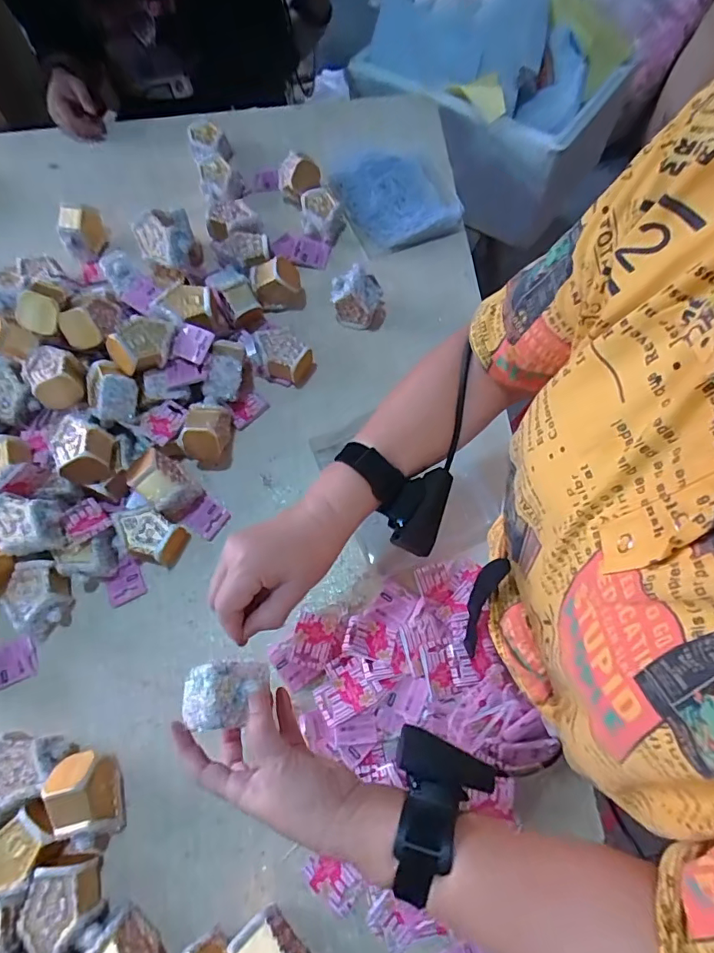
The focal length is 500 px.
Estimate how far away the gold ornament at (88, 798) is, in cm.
51.6
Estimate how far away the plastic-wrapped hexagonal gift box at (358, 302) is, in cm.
74.5
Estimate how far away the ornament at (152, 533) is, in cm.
63.3
